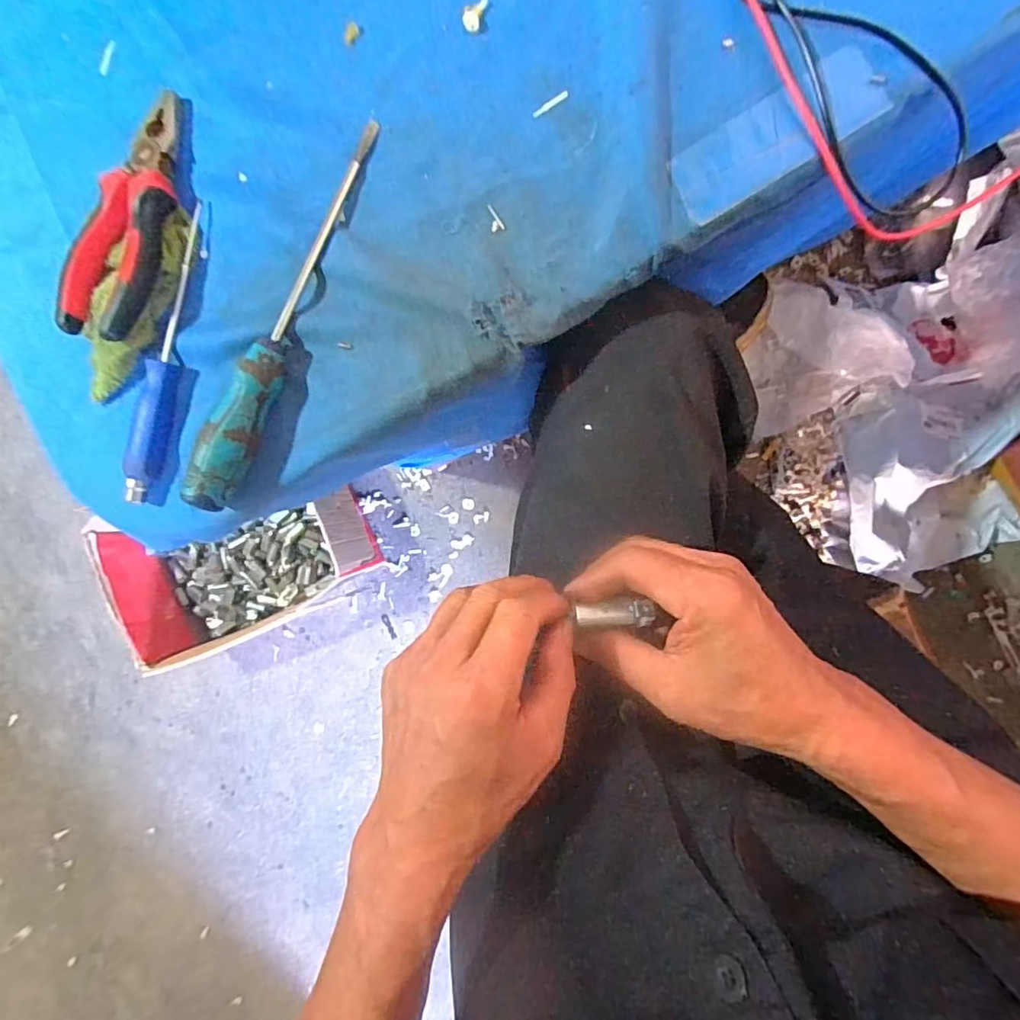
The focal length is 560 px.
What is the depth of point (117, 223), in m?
0.334
